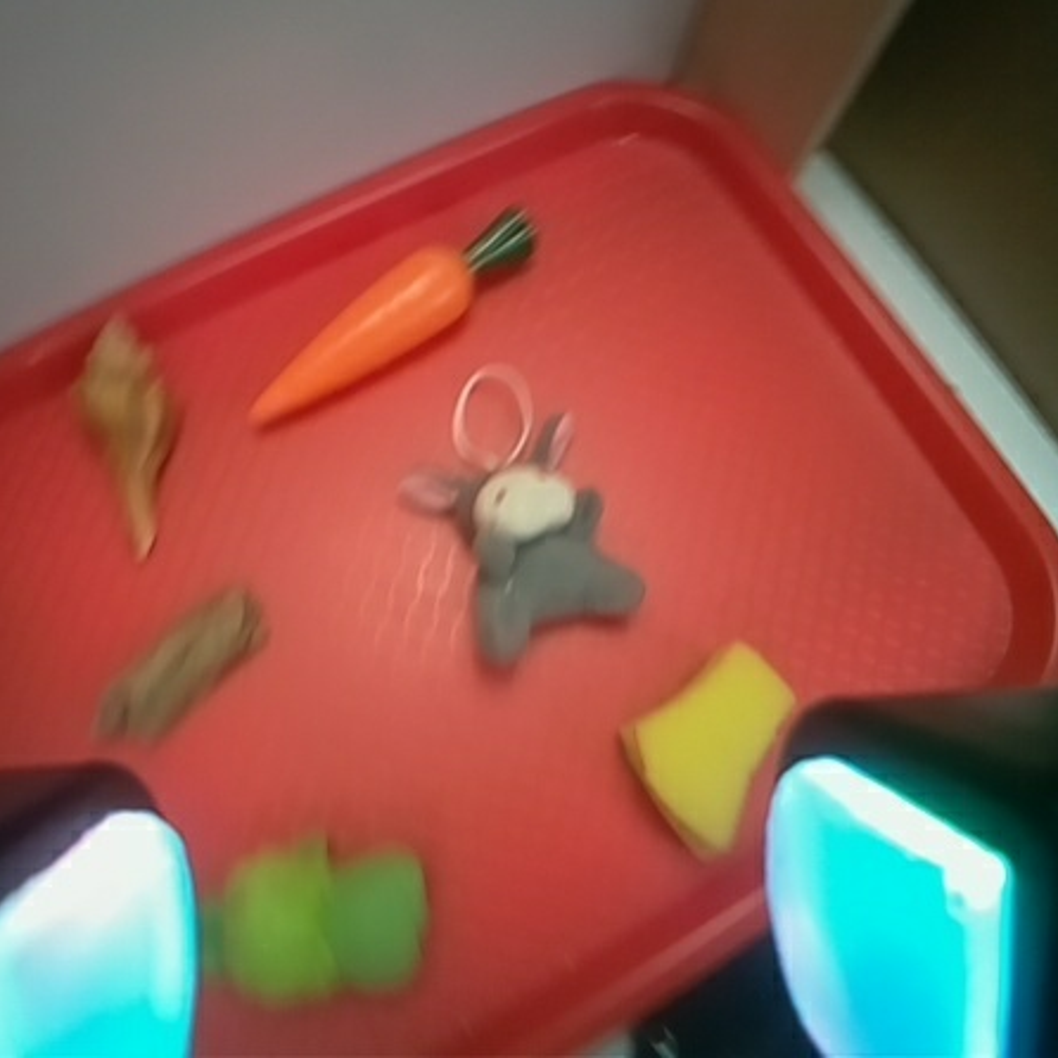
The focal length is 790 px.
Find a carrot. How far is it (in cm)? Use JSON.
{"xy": [418, 297], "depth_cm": 28.4}
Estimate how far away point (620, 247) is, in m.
0.32
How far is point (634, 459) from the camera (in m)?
0.29
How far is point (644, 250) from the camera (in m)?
0.32
